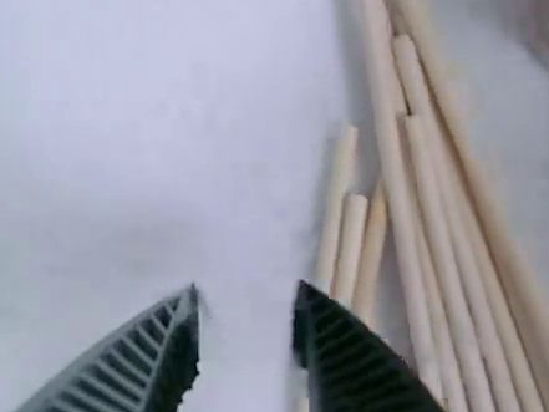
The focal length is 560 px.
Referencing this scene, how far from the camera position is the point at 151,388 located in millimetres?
96

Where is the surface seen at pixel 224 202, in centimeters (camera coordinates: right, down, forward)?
(-1.5, -0.1, 16.9)

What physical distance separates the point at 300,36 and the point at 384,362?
0.102 meters

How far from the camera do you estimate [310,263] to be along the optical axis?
0.169m

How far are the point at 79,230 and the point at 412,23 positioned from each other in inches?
4.55

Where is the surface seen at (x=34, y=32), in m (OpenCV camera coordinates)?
(-0.074, -0.053, 0.168)

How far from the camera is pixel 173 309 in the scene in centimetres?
12.2

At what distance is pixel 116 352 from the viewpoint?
0.104 metres

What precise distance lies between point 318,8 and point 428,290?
0.088 metres

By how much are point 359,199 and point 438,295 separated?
0.114 feet

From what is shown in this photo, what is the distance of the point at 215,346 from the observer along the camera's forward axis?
0.170 metres

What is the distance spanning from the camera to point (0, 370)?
0.171 meters

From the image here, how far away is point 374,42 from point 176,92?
0.195ft

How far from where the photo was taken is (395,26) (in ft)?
0.540

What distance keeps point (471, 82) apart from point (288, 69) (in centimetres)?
5.3

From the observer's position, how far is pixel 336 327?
0.114 m

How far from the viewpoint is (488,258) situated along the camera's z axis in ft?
0.536

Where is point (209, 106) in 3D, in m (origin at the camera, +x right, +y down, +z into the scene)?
(-0.019, -0.030, 0.168)
